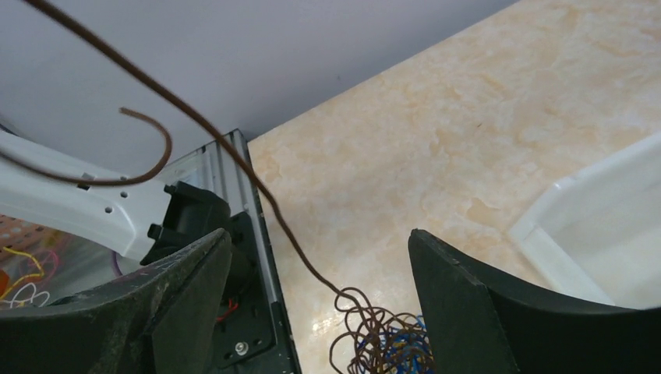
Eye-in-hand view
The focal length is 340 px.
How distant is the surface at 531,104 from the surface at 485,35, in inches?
Straight line: 7.3 in.

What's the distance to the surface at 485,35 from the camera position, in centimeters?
Its depth is about 54.8 cm.

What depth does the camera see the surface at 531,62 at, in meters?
Approximately 0.475 m.

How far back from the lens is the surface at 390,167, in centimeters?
The surface at 390,167 sits about 45.2 cm away.

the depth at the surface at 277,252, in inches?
17.1 in.

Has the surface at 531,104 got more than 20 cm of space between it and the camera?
Yes

